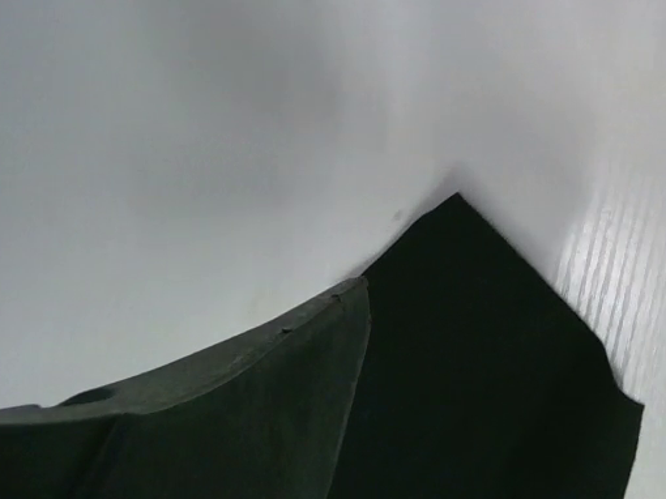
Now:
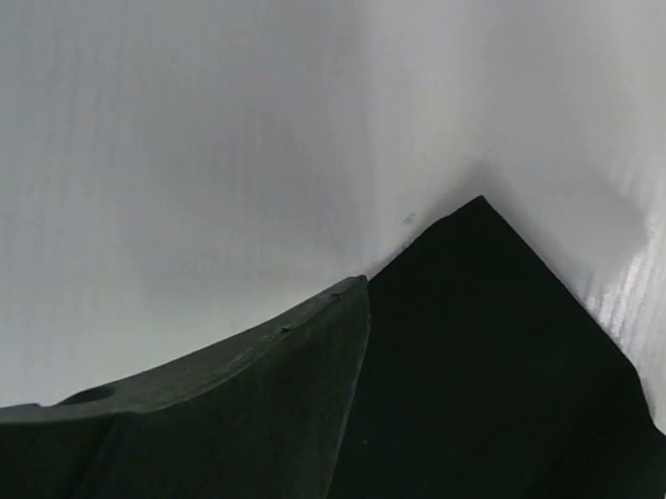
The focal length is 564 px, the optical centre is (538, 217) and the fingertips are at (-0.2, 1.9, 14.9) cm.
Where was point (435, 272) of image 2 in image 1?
[420, 262]
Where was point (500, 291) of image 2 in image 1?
[479, 277]
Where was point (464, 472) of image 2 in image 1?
[452, 441]
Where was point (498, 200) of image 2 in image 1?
[472, 196]
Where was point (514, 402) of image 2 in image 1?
[495, 376]
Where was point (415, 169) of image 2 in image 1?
[400, 172]
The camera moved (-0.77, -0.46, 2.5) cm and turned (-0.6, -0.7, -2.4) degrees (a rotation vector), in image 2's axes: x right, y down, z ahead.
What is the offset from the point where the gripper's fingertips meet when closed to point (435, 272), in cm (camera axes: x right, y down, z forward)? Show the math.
Match in image 1: (420, 262)
Lens distortion: small
Corrected for the turn = (420, 262) rotated by (0.6, 0.7, 2.4) degrees = (426, 251)
Parallax in y = 251 - 272 = -21 px
Pixels from centre = 251 - 217 = 34 px
Depth = (focal length * move down - pixels from centre * move ahead) / parallax = (564 * (-0.46) - 34 * 2.5) / (-21) = (-259.44 - 85) / (-21) = -344.44 / (-21) = 16.4 cm
Right of the camera = (x - centre x) * depth / focal length = (435 - 538) * 16.4 / 564 = -3.0 cm
Down from the camera = (y - centre y) * depth / focal length = (272 - 217) * 16.4 / 564 = 1.6 cm
From the fingertips = (right, down, depth) - fingertips = (-3.0, 1.6, 16.4) - (-0.2, 1.9, 14.9) = (-2.8, -0.3, 1.5) cm
Between the fingers? maybe
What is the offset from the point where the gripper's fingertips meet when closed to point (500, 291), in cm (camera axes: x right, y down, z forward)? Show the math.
Match in image 1: (479, 277)
Lens distortion: small
Corrected for the turn = (479, 277) rotated by (0.6, 0.7, 2.4) degrees = (484, 269)
Parallax in y = 269 - 291 = -22 px
Pixels from centre = 269 - 217 = 52 px
Depth = (focal length * move down - pixels from centre * move ahead) / parallax = (564 * (-0.46) - 52 * 2.5) / (-22) = (-259.44 - 130) / (-22) = -389.44 / (-22) = 17.7 cm
Right of the camera = (x - centre x) * depth / focal length = (500 - 538) * 17.7 / 564 = -1.2 cm
Down from the camera = (y - centre y) * depth / focal length = (291 - 217) * 17.7 / 564 = 2.3 cm
From the fingertips = (right, down, depth) - fingertips = (-1.2, 2.3, 17.7) - (-0.2, 1.9, 14.9) = (-1.0, 0.4, 2.8) cm
Between the fingers? no
